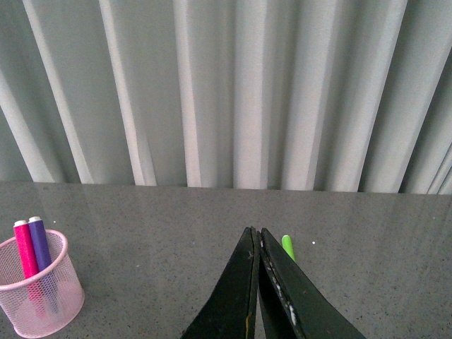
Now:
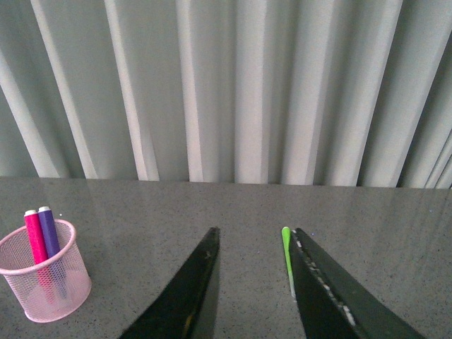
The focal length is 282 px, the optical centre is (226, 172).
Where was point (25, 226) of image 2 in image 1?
[15, 237]
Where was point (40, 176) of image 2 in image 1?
[34, 180]
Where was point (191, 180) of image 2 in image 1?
[189, 185]
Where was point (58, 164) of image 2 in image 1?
[53, 168]
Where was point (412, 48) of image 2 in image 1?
[415, 51]
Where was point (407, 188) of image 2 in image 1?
[409, 194]
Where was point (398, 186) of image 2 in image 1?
[400, 192]
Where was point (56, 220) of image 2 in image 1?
[47, 231]
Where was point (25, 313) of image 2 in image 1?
[15, 328]
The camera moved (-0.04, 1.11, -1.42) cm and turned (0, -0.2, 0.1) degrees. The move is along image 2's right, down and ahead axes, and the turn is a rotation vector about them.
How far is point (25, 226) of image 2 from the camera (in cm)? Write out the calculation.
Match in image 1: (15, 237)
Lens distortion: small
Without the rotation = (15, 237) rotated by (0, 0.2, -0.1) degrees = (17, 237)
Disparity in y = 237 - 226 = 11 px
Pixels from centre = 237 - 172 = 65 px
Depth = (focal length × move down - pixels from centre × move ahead) / disparity = (282 × 1.11 - 65 × (-1.42)) / 11 = (313.02 - (-92.3)) / 11 = 405.32 / 11 = 36.8 cm
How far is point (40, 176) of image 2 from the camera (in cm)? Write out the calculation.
Match in image 1: (34, 180)
Lens distortion: small
Without the rotation = (34, 180) rotated by (0, 0.2, -0.1) degrees = (35, 180)
Disparity in x = 35 - 40 = -5 px, too small to triangulate
Estimated depth ≈ 68.4 cm
